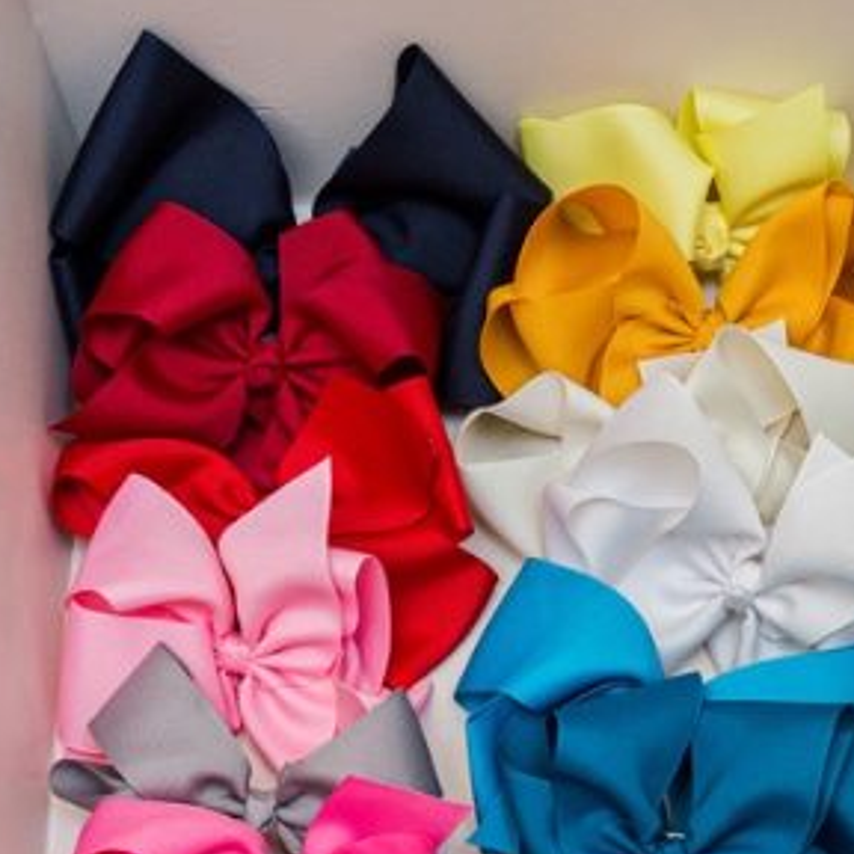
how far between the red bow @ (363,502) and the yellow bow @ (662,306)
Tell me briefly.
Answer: Looks like 4.4 inches.
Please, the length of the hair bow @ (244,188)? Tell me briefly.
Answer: Around 5.6 inches long.
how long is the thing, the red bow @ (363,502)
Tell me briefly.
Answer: It comes to about 5.3 inches.
